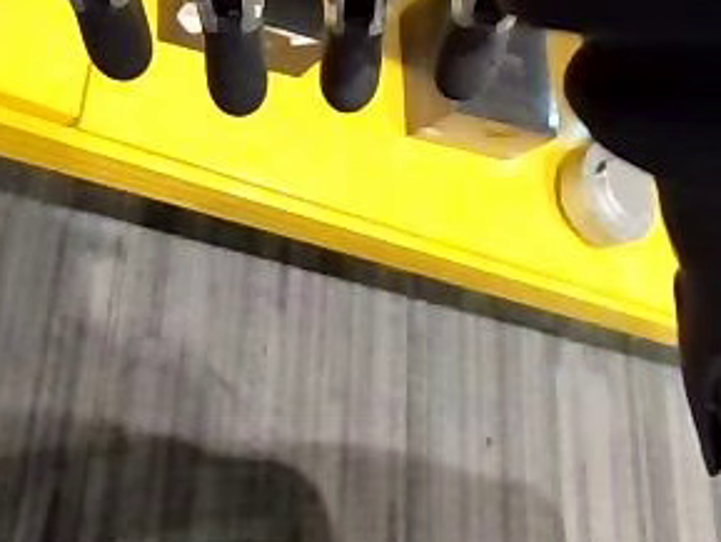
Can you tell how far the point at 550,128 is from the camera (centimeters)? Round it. ~54 cm.
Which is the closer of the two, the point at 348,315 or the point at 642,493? The point at 348,315.
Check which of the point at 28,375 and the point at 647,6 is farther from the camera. The point at 28,375.
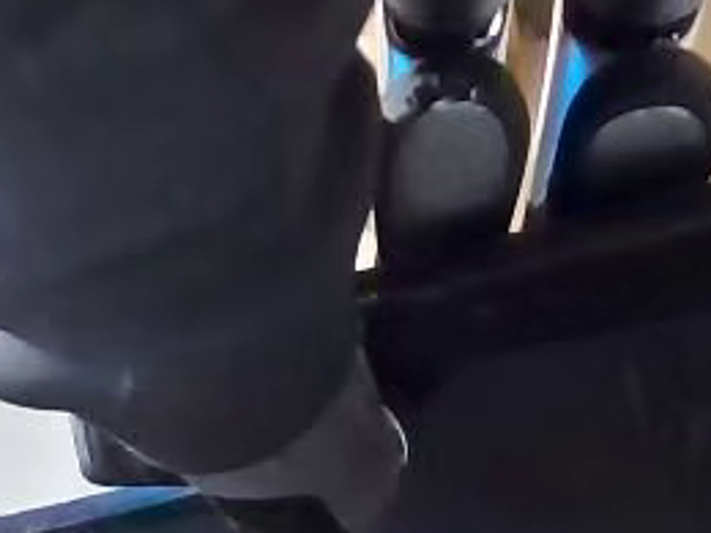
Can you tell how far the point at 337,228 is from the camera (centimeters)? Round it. ~7 cm.
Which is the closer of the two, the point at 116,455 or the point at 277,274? The point at 277,274.
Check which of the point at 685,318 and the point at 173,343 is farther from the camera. The point at 685,318.
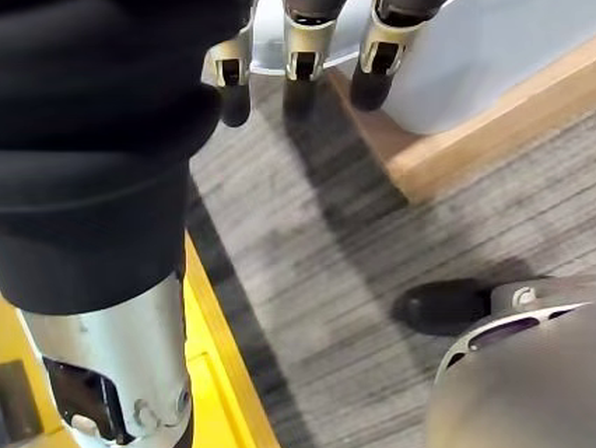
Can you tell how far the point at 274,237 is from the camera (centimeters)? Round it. ~67 cm.
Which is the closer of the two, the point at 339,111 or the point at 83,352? The point at 83,352.
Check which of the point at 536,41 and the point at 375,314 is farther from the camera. The point at 375,314.
